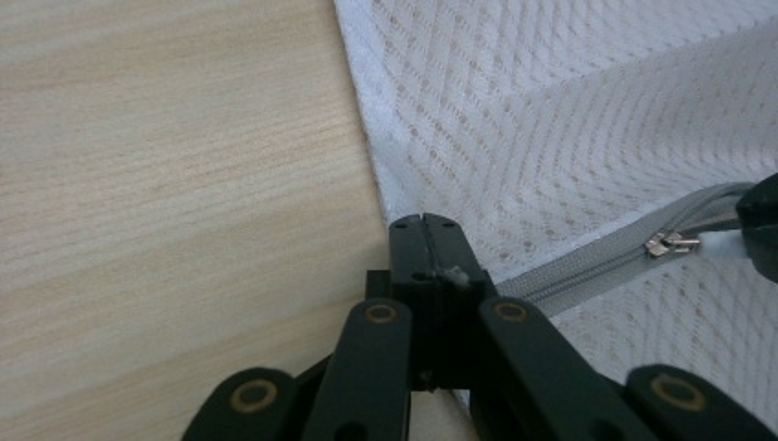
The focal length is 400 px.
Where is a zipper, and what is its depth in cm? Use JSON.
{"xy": [657, 239], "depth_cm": 11.4}
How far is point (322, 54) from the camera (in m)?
0.119
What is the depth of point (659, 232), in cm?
11.5
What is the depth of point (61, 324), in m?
0.098
